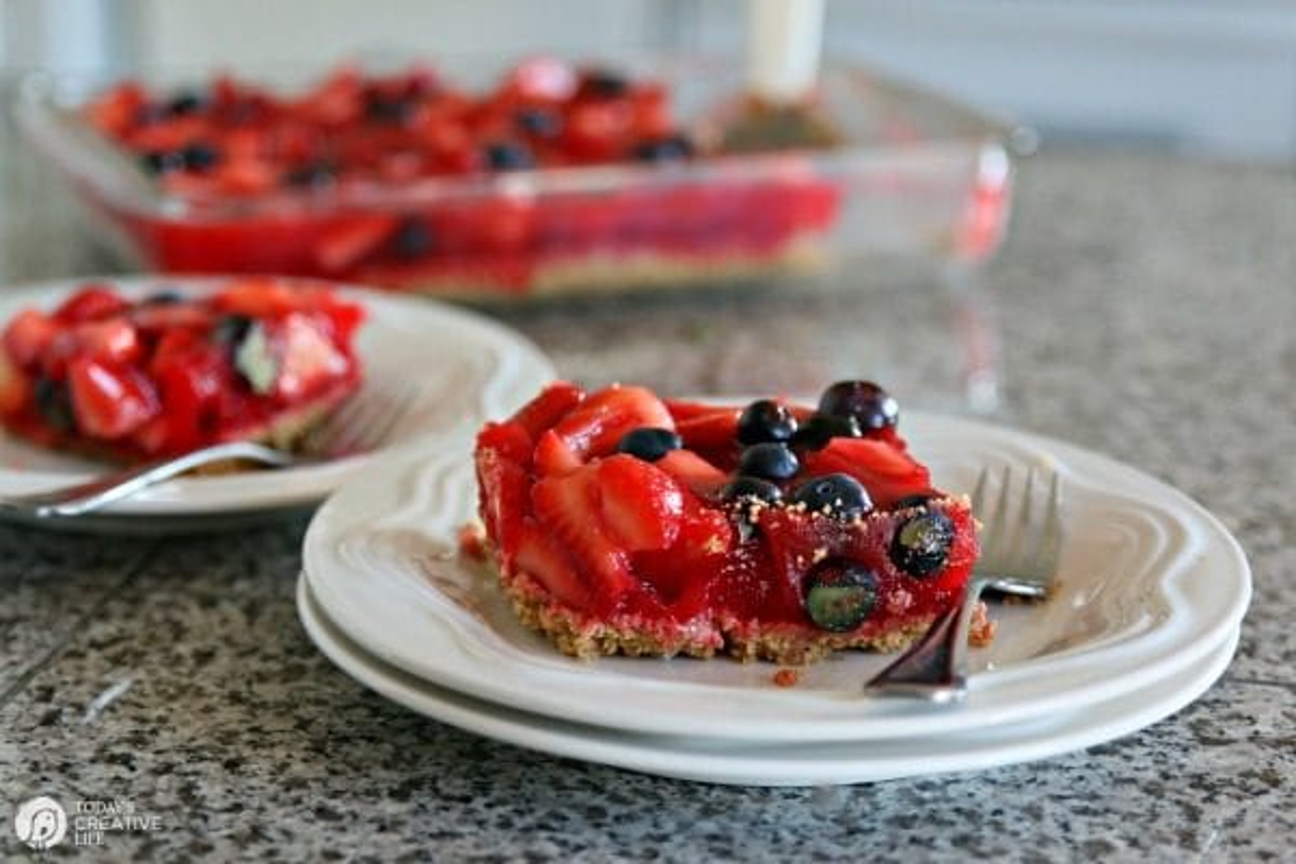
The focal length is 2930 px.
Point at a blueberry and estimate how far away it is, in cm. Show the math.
Location: (839, 595)
Endpoints: (806, 610), (875, 579)
Size in pixels = √((875 - 806)² + (610 - 579)²) = 76 px
Physical size ≈ 1.5 cm
Depth = focal length · physical size / size in pixels = 2930 · 1.5 / 76 = 57.8 cm
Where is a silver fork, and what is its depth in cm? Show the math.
Location: (996, 571)
Endpoints: (912, 696), (1057, 474)
Size in pixels = √((1057 - 912)² + (696 - 474)²) = 265 px
Physical size ≈ 5.6 cm
Depth = focal length · physical size / size in pixels = 2930 · 5.6 / 265 = 61.9 cm
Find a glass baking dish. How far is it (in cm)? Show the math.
Location: (571, 212)
Endpoints: (87, 204), (1003, 186)
Size in pixels = √((1003 - 87)² + (204 - 186)²) = 916 px
Physical size ≈ 28.8 cm
Depth = focal length · physical size / size in pixels = 2930 · 28.8 / 916 = 92.1 cm
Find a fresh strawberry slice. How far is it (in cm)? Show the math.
Location: (584, 532)
Endpoints: (554, 478), (618, 599)
Size in pixels = √((618 - 554)² + (599 - 478)²) = 137 px
Physical size ≈ 2.7 cm
Depth = focal length · physical size / size in pixels = 2930 · 2.7 / 137 = 57.7 cm
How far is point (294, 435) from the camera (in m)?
0.73
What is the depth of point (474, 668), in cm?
54.7
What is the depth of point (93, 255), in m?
0.98
